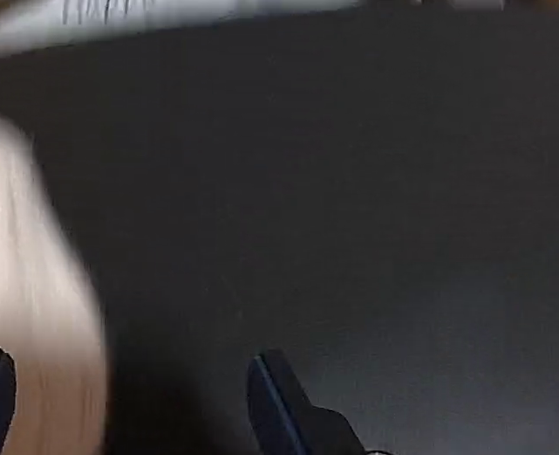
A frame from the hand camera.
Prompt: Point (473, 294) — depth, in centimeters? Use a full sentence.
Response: Point (473, 294) sits 22.0 cm from the camera.

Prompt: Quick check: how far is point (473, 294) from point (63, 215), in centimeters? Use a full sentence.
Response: The vector from point (473, 294) to point (63, 215) has a length of 18.9 cm.

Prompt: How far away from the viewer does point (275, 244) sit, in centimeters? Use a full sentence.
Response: Measured from the camera, point (275, 244) is 23.1 cm away.

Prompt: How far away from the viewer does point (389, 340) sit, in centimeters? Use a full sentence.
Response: The estimated depth of point (389, 340) from the camera is 20.9 cm.

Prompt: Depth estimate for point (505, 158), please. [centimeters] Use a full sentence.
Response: The depth of point (505, 158) is 26.0 cm.

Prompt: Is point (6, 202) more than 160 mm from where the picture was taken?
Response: Yes.

